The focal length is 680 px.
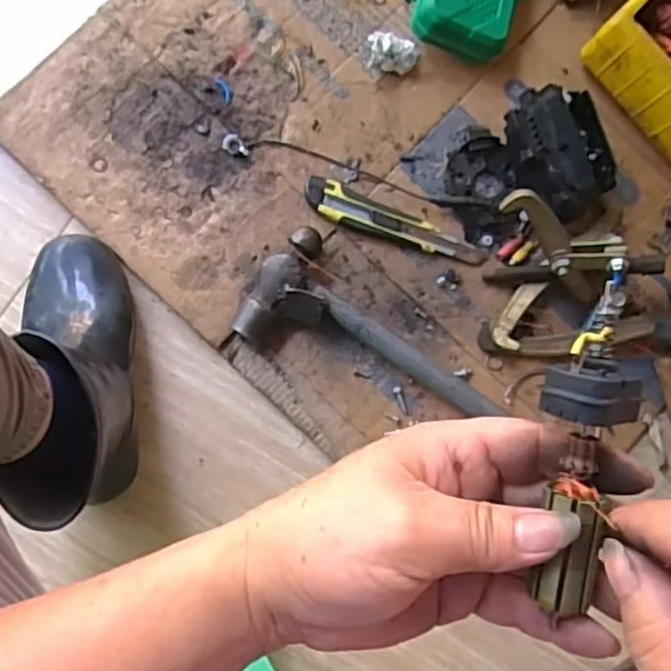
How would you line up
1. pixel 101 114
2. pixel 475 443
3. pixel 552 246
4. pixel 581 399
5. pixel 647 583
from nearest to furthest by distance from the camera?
1. pixel 647 583
2. pixel 581 399
3. pixel 475 443
4. pixel 552 246
5. pixel 101 114

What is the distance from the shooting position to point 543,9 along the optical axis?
2.464ft

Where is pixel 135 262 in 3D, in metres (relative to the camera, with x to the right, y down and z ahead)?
(-0.196, -0.071, 0.669)

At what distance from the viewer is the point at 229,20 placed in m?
0.71

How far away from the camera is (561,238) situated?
2.042 feet

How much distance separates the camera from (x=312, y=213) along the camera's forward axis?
68.7 cm

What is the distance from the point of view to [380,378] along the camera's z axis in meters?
0.67

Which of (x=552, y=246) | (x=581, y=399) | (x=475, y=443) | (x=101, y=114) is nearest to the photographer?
(x=581, y=399)

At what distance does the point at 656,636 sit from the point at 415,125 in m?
0.60

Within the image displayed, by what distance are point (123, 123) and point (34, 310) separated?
214 millimetres

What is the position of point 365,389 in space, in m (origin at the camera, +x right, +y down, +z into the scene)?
(0.030, 0.053, 0.672)

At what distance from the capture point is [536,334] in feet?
2.29

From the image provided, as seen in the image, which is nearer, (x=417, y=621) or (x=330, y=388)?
(x=417, y=621)

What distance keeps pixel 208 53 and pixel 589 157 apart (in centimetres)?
40.0

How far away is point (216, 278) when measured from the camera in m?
0.67

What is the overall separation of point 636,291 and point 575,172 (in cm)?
15.1

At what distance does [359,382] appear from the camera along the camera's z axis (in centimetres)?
67.3

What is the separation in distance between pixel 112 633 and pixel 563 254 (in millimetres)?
524

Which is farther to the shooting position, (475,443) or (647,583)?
(475,443)

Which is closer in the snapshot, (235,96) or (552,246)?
(552,246)

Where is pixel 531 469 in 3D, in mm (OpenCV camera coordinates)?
(75, 51, 260)

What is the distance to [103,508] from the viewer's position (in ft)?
2.08

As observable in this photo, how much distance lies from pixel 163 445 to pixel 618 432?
0.45 meters
